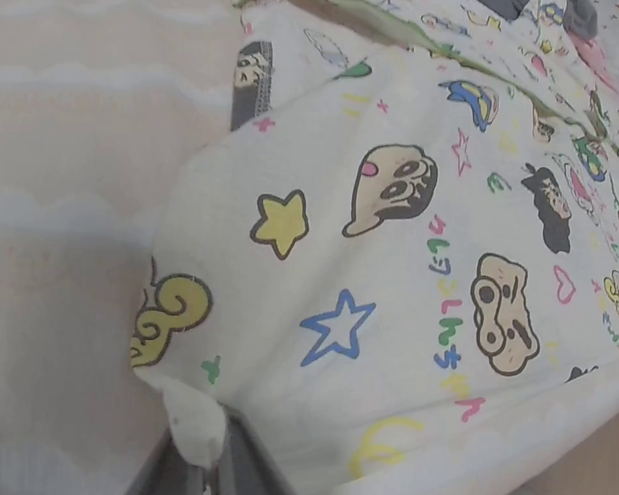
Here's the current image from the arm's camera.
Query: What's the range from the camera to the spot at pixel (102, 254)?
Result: 8.9 cm
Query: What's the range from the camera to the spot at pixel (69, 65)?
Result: 11.7 cm
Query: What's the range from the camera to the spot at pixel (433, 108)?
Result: 17.2 cm
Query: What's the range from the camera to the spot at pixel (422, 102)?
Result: 17.2 cm
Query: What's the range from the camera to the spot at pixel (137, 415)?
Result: 7.5 cm
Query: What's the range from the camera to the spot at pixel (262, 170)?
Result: 11.7 cm
